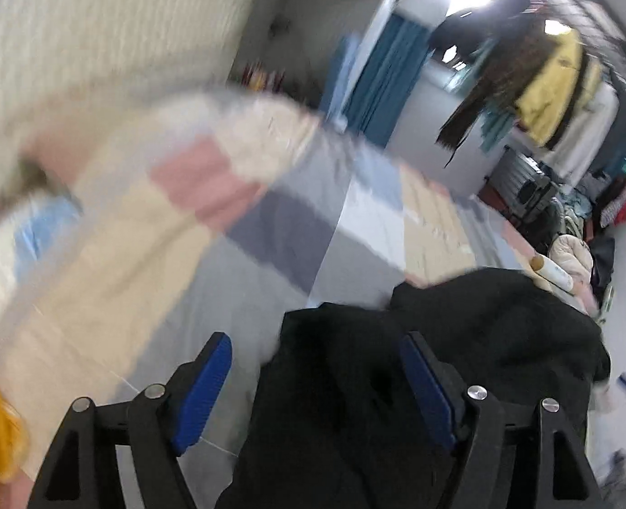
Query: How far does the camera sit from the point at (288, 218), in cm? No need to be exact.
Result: 50
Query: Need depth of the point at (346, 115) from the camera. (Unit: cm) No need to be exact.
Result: 195
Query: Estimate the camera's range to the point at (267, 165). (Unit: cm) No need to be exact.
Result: 59
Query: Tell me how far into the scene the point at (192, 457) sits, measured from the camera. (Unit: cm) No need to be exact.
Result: 20
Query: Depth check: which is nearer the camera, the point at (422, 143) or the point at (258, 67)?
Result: point at (258, 67)
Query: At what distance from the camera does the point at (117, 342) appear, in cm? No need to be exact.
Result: 25
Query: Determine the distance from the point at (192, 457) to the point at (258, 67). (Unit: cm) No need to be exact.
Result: 142
